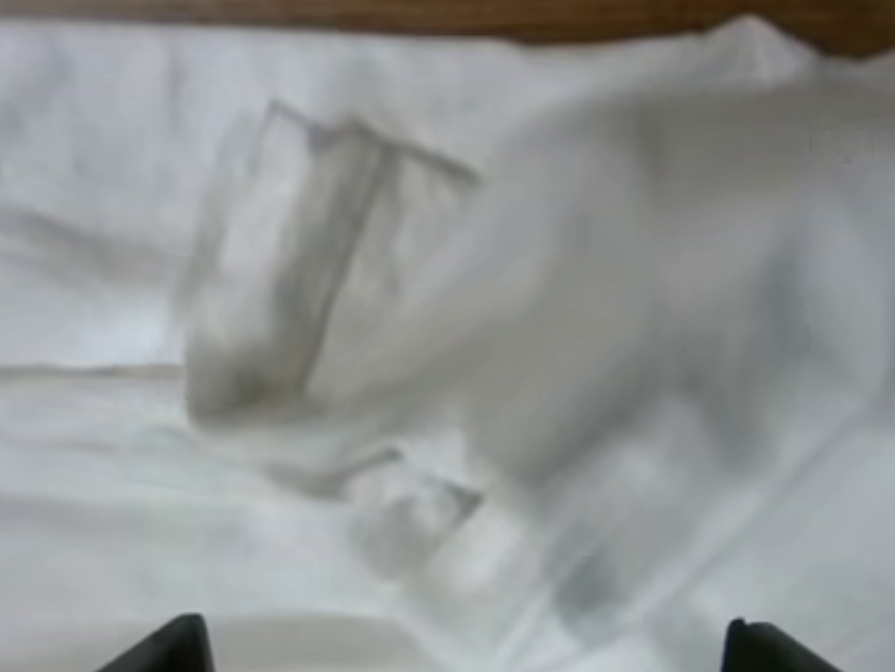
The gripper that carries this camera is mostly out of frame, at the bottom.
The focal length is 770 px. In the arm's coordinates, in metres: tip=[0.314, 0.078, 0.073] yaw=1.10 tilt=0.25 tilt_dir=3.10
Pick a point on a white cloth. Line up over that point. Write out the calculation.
White cloth: at (611, 305)
Going straight down, the gripper lands at: (522, 460)
Error right in the image ≈ 0.017 m
Error up in the image ≈ 0.035 m
Image right, in the arm's axes = (cos(yaw), sin(yaw)) = (cos(1.10), sin(1.10)) = (0.454, 0.891)
Image up, in the arm's axes = (-sin(yaw), cos(yaw)) = (-0.891, 0.454)
Move = error right × image right + error up × image up = 0.017 × (0.454, 0.891) + 0.035 × (-0.891, 0.454) = (-0.023, 0.031) m
Goal = tip + move = (0.314, 0.078) + (-0.023, 0.031) = (0.291, 0.109) m
Distance to move = √((-0.023)² + 0.031²) = 0.039 m
Already lined up (within 0.02 m)? 0.039 ≥ 0.02, so no
